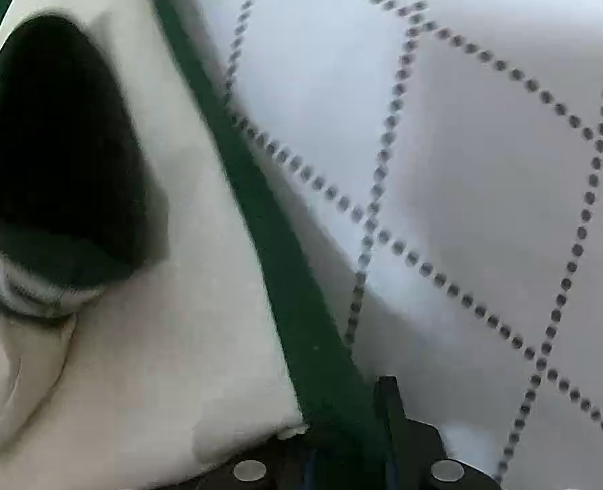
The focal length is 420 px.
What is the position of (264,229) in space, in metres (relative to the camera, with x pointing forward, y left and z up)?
(0.104, 0.009, 0.004)

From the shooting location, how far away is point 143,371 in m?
0.094

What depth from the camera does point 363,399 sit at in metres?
0.088

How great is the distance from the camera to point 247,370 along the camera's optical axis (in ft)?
0.300

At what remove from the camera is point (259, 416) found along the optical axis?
0.087 meters

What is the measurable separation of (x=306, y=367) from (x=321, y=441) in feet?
0.056

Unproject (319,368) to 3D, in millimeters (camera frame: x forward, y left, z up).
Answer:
(91, -4, -27)

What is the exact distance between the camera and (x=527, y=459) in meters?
0.089

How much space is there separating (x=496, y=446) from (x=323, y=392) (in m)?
0.050

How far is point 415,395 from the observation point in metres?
0.102

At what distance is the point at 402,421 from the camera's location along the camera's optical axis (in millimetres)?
85

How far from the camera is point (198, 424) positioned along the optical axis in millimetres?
88

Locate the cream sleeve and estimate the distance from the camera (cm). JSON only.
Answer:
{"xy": [82, 365], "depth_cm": 9.7}

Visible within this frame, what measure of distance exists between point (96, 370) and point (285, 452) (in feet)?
0.173

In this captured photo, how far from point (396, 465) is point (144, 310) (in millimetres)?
68
